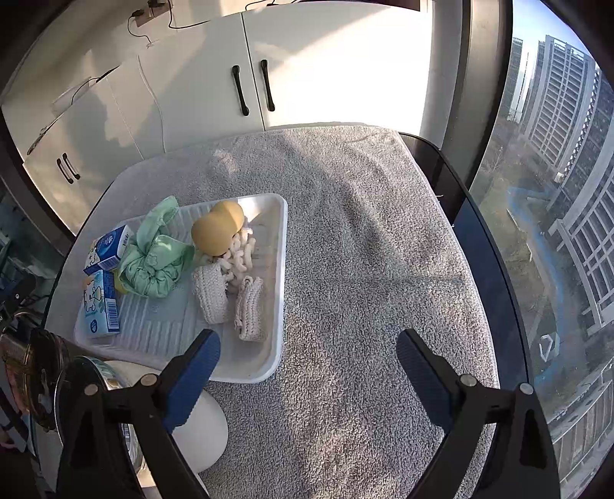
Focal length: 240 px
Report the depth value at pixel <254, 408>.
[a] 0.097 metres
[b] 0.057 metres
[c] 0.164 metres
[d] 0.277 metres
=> c
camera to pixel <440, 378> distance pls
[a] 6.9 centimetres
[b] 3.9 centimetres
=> a
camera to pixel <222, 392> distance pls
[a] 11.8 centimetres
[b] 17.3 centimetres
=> b
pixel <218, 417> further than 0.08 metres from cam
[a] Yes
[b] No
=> a
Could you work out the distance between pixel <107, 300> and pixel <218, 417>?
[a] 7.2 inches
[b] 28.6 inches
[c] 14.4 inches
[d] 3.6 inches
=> a
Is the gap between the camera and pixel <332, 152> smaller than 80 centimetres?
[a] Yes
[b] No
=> a
